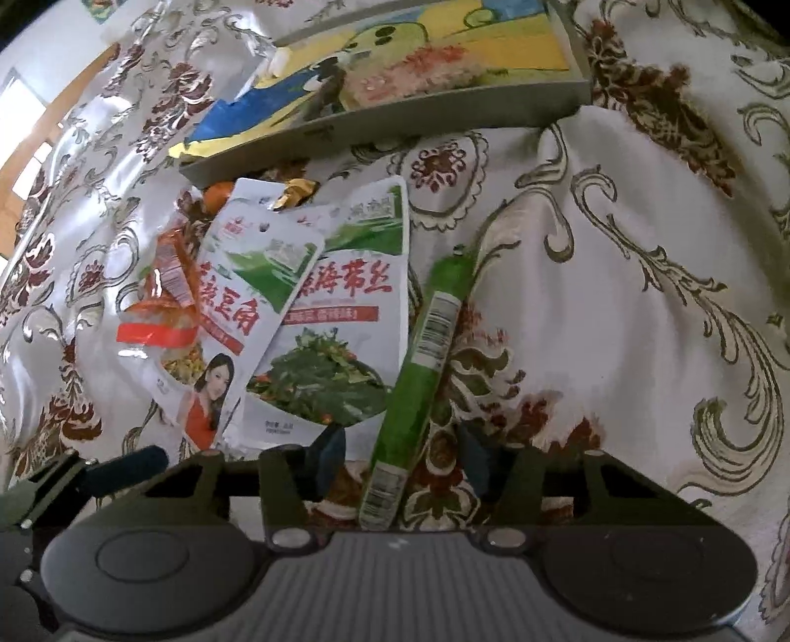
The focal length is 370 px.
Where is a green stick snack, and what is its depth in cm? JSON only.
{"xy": [420, 376], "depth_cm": 15.8}
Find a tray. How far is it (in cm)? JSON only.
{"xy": [444, 118], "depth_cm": 19.4}
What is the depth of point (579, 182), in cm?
16.4
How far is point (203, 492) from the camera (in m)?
0.064
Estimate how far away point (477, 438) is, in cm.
10.9
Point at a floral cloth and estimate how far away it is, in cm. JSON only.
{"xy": [617, 306], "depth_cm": 14.4}
